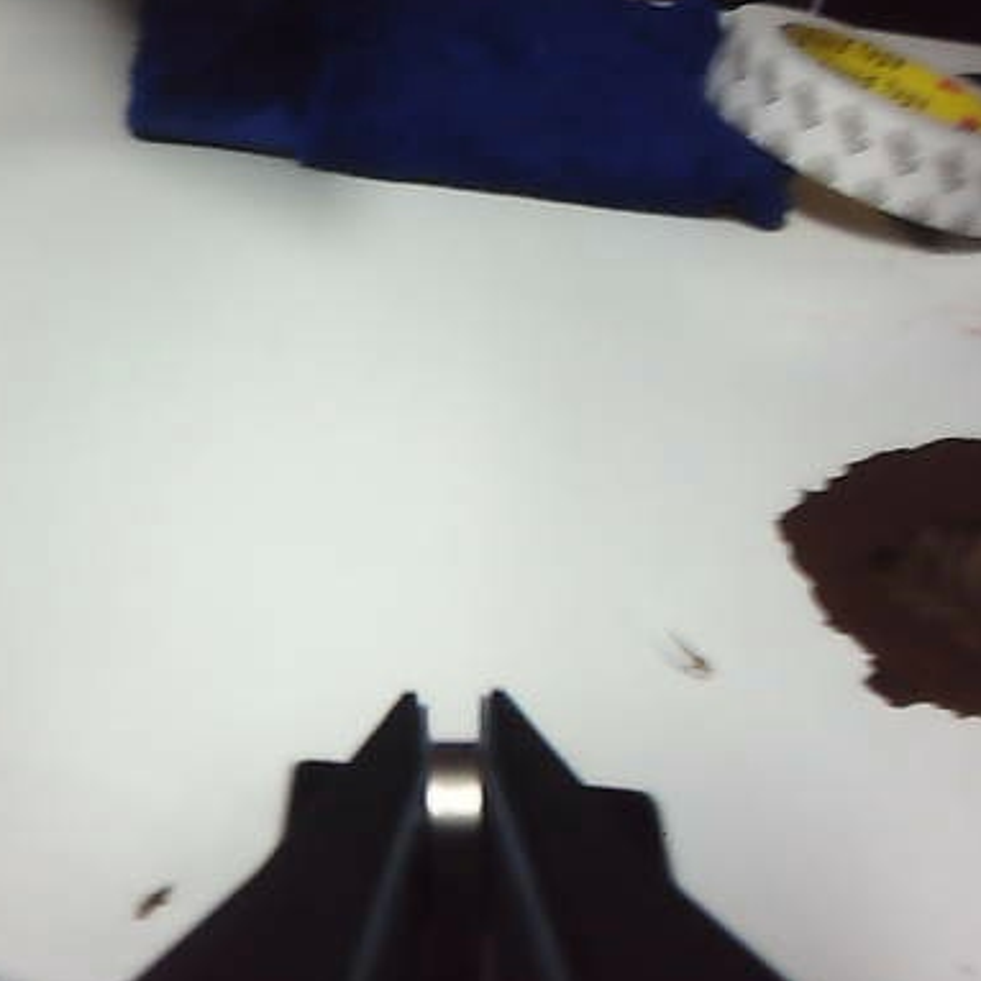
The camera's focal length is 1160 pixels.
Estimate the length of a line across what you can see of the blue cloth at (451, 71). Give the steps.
Physical size ≈ 20.5 cm
Opposite edges: (141, 24), (715, 112)
Size in the image = √((715 − 141)² + (112 − 24)²) = 581 px
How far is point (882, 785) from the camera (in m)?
0.203
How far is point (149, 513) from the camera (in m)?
0.229
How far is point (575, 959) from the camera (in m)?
0.063
